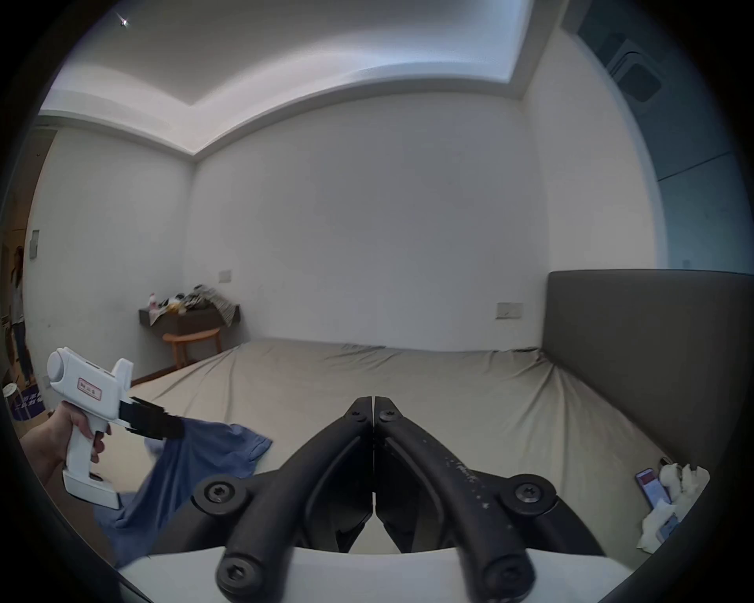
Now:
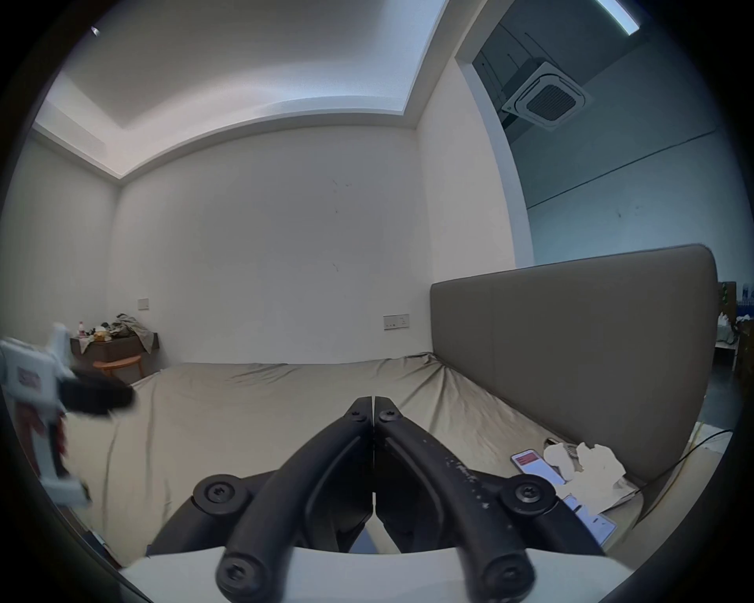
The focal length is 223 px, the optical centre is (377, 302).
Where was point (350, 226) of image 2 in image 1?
[463, 200]
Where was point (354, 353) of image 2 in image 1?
[460, 341]
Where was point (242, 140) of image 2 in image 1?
[330, 108]
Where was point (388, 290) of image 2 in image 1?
[503, 274]
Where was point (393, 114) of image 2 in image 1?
[497, 82]
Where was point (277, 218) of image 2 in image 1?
[380, 187]
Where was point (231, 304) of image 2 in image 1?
[327, 278]
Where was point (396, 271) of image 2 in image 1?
[512, 254]
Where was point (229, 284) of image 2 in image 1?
[324, 256]
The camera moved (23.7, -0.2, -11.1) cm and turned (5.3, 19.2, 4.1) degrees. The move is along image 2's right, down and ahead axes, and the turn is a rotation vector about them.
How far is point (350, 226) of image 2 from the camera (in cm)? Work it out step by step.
Match in image 1: (463, 200)
Lens distortion: too large to triangulate
Estimated depth ≈ 148.7 cm
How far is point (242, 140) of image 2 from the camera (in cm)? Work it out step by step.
Match in image 1: (330, 108)
Lens distortion: too large to triangulate
Estimated depth ≈ 134.3 cm
